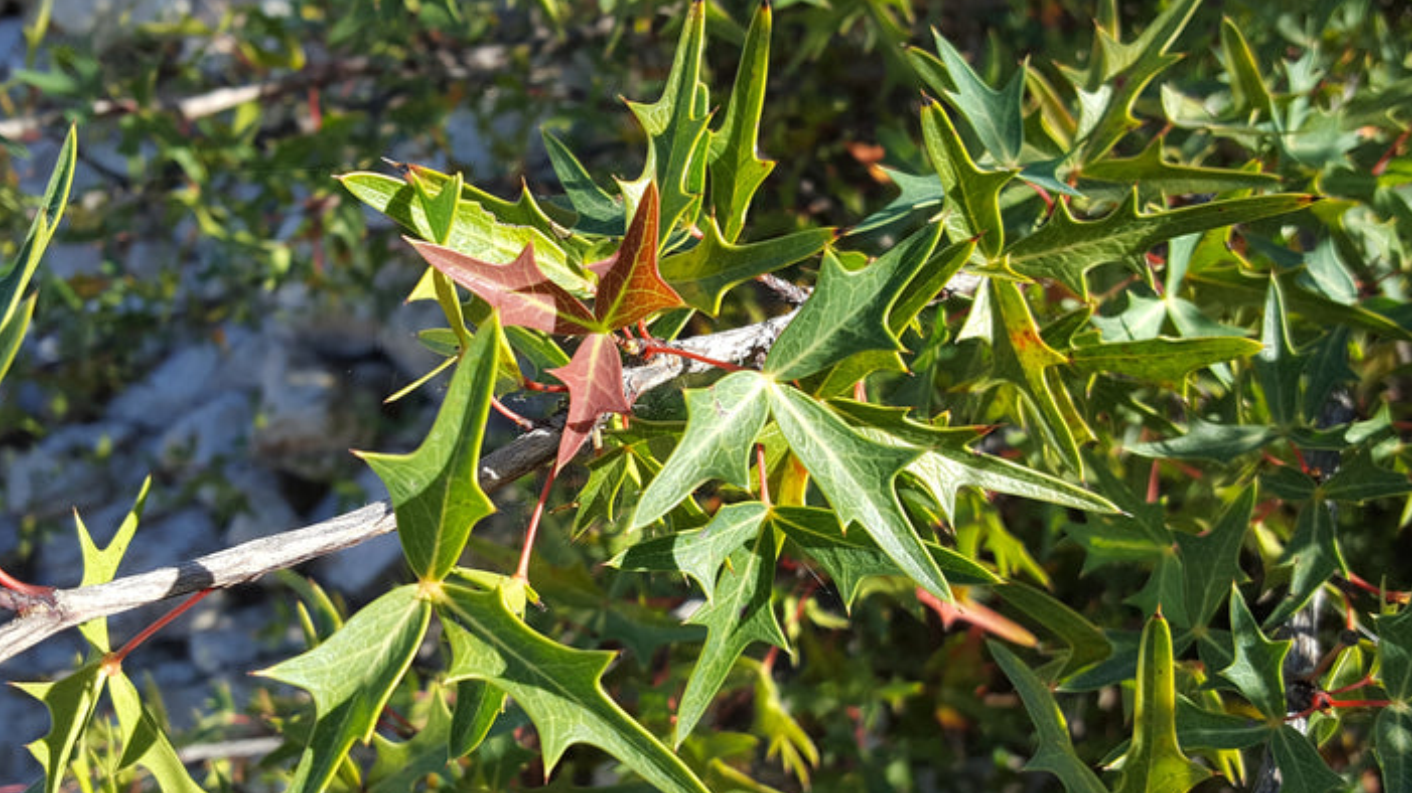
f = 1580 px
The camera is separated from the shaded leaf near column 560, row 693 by 21 cm.
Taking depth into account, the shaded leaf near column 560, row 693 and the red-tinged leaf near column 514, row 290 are 5 cm apart.
